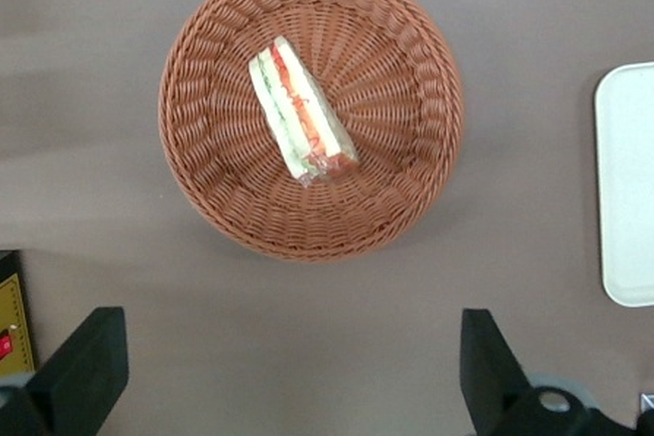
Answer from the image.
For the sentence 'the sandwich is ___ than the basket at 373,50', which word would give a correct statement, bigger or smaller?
smaller
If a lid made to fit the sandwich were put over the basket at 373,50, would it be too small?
yes
